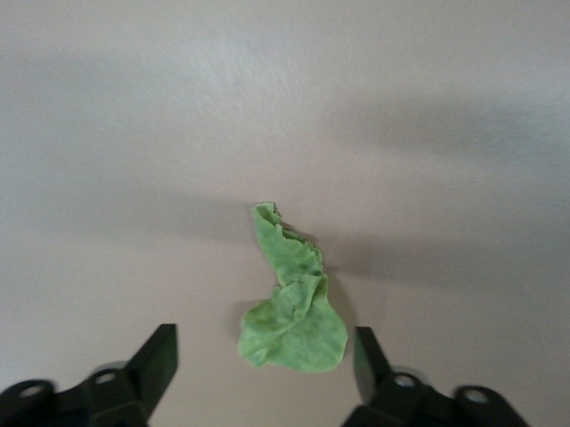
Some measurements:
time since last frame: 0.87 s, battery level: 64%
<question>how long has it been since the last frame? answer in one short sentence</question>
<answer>it's been 0.87 s since the last frame.</answer>
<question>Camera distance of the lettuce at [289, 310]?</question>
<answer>0.283 metres</answer>
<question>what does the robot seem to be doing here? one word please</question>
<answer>grasping</answer>
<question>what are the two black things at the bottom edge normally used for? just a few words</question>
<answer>gripping and holding things</answer>
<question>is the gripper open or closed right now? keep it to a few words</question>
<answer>it's open</answer>
